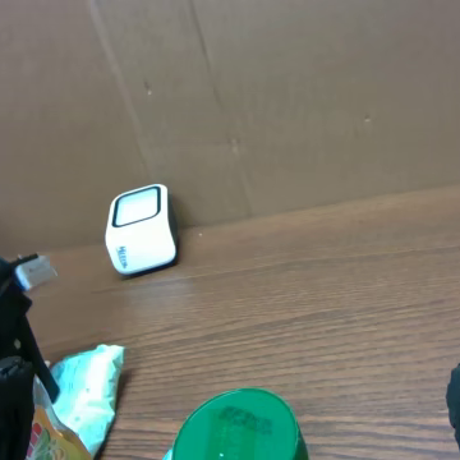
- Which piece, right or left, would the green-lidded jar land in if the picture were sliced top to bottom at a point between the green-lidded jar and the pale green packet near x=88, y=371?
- Right.
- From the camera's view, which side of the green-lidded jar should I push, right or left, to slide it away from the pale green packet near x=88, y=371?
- Left.
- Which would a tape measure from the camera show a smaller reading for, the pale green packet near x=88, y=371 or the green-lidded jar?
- The green-lidded jar.
